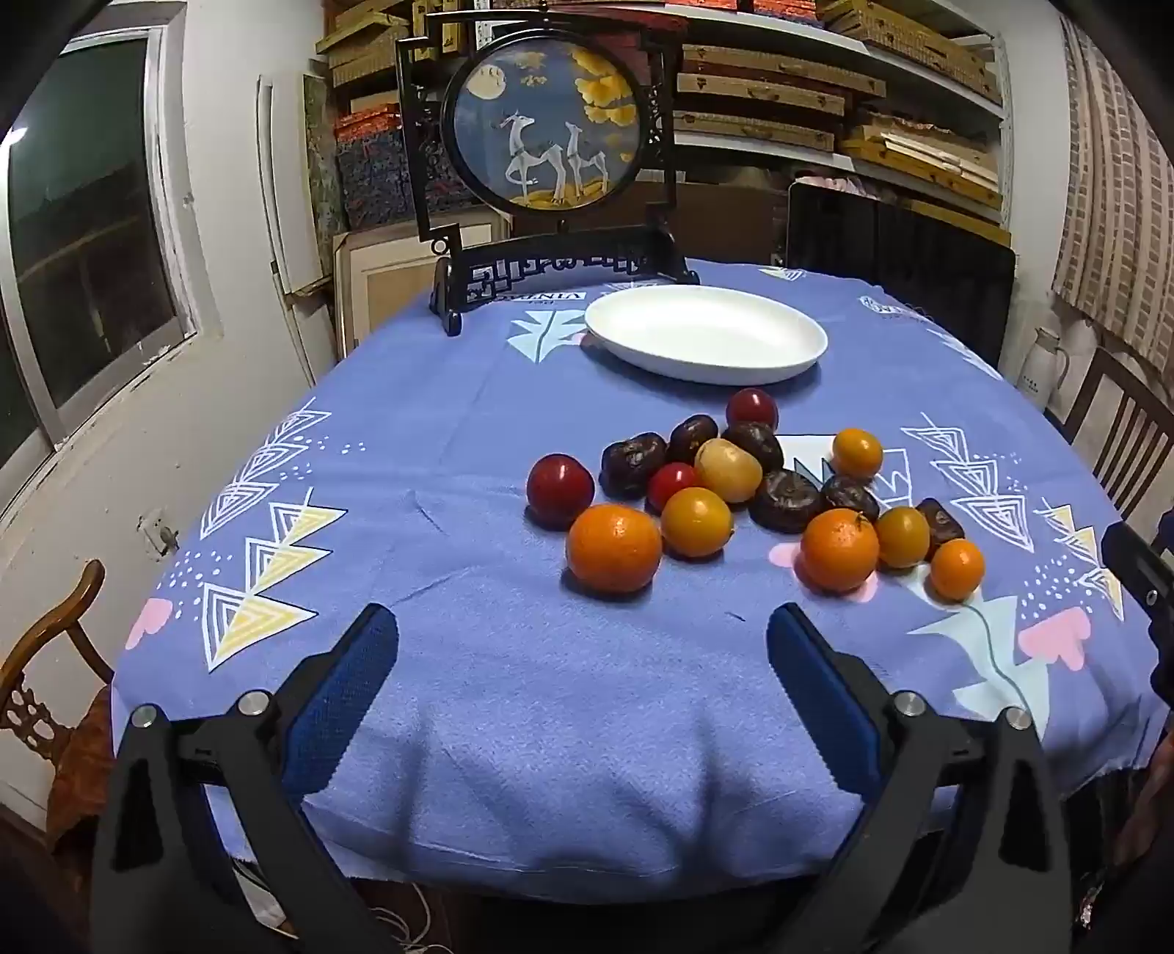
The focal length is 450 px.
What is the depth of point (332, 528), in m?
0.26
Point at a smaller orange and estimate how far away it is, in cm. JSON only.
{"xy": [858, 455], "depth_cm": 26.9}
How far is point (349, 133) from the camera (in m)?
1.11
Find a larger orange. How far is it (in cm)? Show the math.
Pixel: (613, 544)
Opposite edges: (567, 538), (659, 561)
Apparent size = sqrt((659 - 567)**2 + (561 - 538)**2) = 95 px
Physical size ~ 4.4 cm
Depth = focal length * physical size / apparent size = 450 * 4.4 / 95 = 20.8 cm
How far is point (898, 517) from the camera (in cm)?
21.1
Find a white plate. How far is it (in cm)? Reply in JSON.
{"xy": [690, 332], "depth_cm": 48.5}
